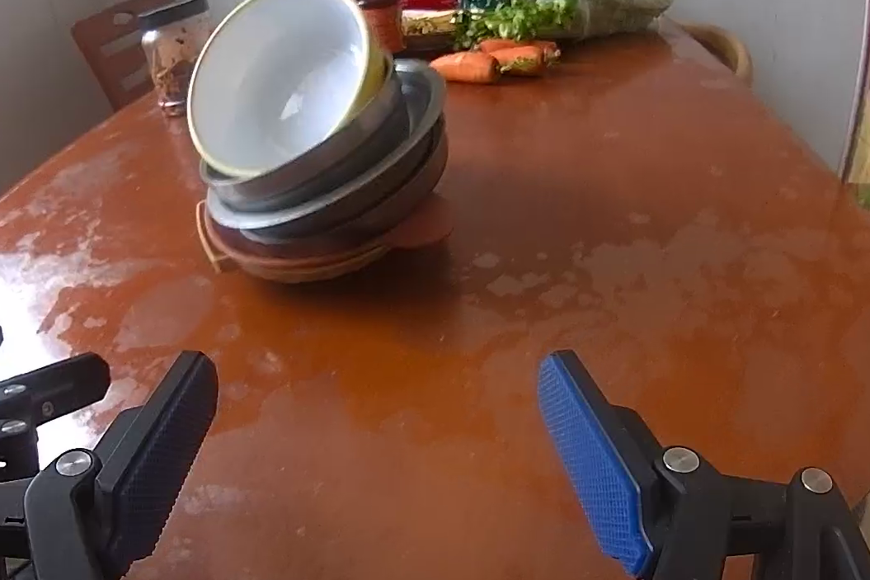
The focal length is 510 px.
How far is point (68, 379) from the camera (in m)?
0.15
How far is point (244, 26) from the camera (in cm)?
27.5
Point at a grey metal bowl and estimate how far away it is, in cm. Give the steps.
Position in the image: (380, 124)
Endpoints: (219, 200), (405, 106)
Apparent span = √((405 - 219)² + (200 - 106)²) = 208 px
True span ≈ 10.2 cm
Distance from the camera = focal length · true span / apparent span = 510 · 10.2 / 208 = 25.0 cm
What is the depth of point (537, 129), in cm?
41.1
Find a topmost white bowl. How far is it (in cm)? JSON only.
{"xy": [284, 72], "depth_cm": 29.2}
